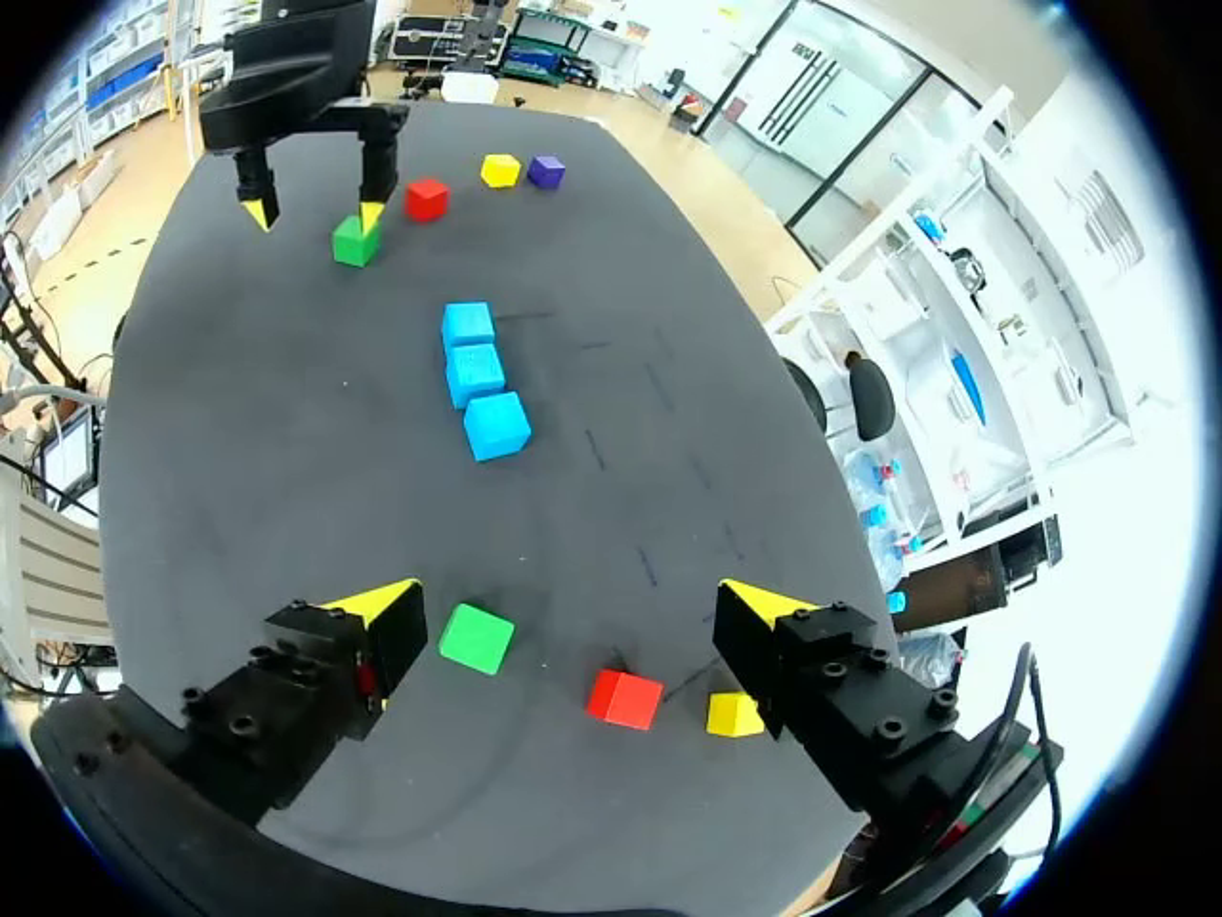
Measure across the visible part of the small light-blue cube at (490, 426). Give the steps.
Actual size: about 3.6 cm
Edge pixels: (468, 433), (525, 417)
Size in the image = sqrt((525 - 468)^2 + (433 - 417)^2) = 59 px
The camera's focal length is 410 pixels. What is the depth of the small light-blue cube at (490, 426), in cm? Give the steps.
Distance from the camera = focal length * actual size / size in the image = 410 * 3.6 / 59 = 25.0 cm
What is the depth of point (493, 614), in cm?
21.5
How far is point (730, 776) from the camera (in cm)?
21.6
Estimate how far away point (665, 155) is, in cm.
242.6
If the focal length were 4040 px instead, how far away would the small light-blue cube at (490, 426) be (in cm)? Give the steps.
Distance from the camera = focal length * actual size / size in the image = 4040 * 3.6 / 59 = 246.5 cm
